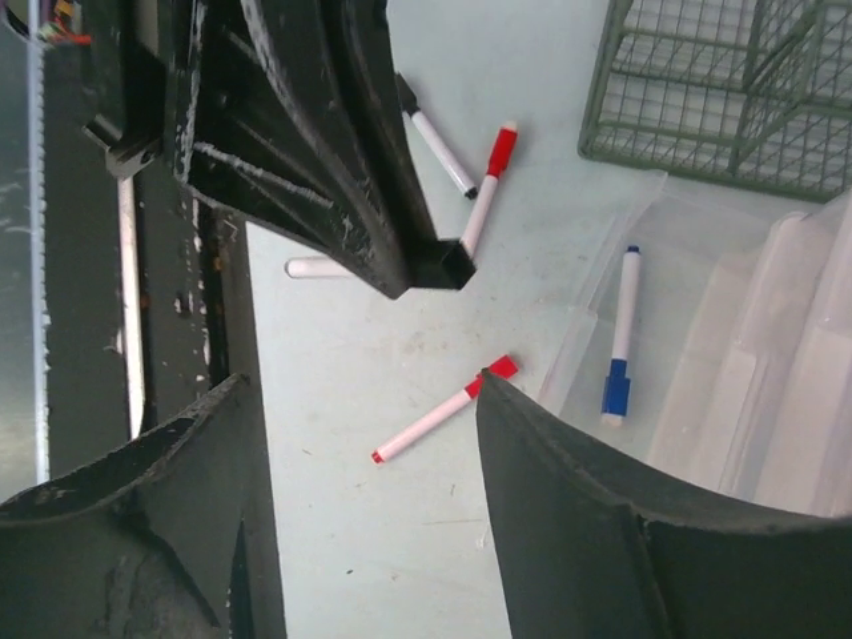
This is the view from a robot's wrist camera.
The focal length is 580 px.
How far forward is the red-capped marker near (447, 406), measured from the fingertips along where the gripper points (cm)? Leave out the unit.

10.1

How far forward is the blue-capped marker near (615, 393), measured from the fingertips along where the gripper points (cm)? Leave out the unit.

9.5

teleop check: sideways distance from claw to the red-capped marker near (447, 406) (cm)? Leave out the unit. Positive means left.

-4.9

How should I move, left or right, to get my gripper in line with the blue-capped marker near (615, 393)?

right

